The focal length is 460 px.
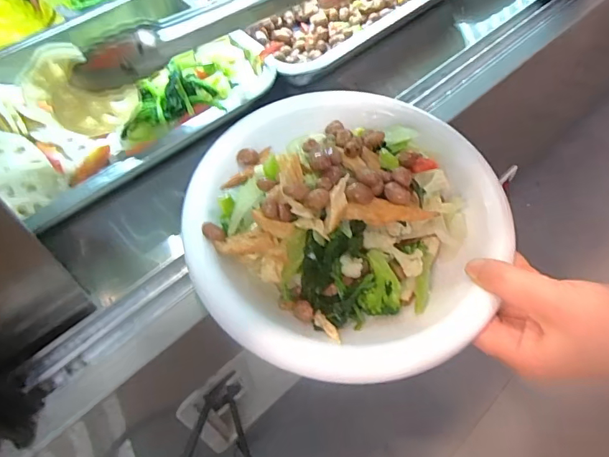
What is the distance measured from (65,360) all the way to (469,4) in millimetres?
570

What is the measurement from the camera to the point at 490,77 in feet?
1.43

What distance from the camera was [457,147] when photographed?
33.9 centimetres

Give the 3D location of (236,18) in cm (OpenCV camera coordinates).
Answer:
(-5.0, -15.3, 33.6)

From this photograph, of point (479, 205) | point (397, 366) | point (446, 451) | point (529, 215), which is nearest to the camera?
point (397, 366)

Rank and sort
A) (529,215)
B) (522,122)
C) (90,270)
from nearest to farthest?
(90,270), (529,215), (522,122)

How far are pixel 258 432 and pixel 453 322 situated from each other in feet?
1.56

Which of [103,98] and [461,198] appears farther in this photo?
[103,98]

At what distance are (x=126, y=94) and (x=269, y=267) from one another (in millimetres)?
196

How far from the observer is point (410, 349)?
0.853 ft

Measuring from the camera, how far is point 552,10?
0.49m

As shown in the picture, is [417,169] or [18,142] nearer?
[417,169]

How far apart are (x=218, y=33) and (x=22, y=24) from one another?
265 millimetres

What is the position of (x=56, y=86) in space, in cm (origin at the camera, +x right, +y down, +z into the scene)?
(-18.4, -10.6, 34.5)

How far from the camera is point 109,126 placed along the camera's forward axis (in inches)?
15.29

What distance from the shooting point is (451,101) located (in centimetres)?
42.1

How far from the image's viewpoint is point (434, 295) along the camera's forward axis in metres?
0.29

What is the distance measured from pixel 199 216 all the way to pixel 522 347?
0.21 metres

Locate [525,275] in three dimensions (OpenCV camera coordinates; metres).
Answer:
(0.124, 0.026, 0.255)

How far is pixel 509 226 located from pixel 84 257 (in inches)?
13.46

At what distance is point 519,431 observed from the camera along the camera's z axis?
0.64m

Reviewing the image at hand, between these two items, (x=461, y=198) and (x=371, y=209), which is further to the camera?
(x=461, y=198)

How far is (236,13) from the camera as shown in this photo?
33.3 cm
